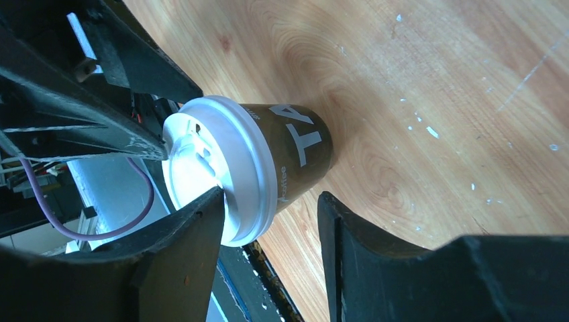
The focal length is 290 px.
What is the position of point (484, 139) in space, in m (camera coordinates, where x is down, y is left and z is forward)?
(-0.011, -0.111, 0.155)

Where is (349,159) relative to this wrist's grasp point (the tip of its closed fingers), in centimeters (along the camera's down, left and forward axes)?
(-1.8, -5.7, 6.5)

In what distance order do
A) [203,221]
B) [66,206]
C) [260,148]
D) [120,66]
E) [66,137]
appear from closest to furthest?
1. [203,221]
2. [260,148]
3. [66,137]
4. [120,66]
5. [66,206]

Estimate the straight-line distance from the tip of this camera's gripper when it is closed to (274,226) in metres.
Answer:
0.147

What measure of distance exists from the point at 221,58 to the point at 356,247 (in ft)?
0.827

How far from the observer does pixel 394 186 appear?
196 millimetres

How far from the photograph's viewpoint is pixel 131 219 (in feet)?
1.863

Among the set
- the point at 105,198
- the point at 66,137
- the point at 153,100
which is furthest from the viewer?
the point at 105,198

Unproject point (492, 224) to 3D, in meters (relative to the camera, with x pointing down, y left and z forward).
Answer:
(0.037, -0.120, 0.163)

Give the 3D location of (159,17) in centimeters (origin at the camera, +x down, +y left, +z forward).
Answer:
(-16.7, 14.4, 33.7)

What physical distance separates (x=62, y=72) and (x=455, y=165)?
0.216 m

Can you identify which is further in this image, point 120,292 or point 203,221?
point 203,221

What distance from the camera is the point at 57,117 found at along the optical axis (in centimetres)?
15.3

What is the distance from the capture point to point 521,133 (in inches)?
5.69

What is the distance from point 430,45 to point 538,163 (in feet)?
0.269

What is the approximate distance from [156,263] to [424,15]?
17.8 cm

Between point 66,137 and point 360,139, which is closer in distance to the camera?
point 66,137

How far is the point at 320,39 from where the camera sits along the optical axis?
206 mm

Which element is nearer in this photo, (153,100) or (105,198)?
(153,100)

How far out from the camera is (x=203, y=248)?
11.0 cm

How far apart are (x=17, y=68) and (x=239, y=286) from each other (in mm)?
316

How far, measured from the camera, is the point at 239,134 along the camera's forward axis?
13.9 centimetres

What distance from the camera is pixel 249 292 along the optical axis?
0.350 m

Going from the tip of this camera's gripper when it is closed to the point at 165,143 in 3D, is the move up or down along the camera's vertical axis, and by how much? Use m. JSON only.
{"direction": "up", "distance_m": 0.027}

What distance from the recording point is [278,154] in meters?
0.152

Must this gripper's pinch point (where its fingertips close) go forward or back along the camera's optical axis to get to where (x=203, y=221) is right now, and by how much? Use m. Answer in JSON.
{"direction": "back", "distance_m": 0.040}

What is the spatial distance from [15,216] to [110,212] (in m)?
4.285
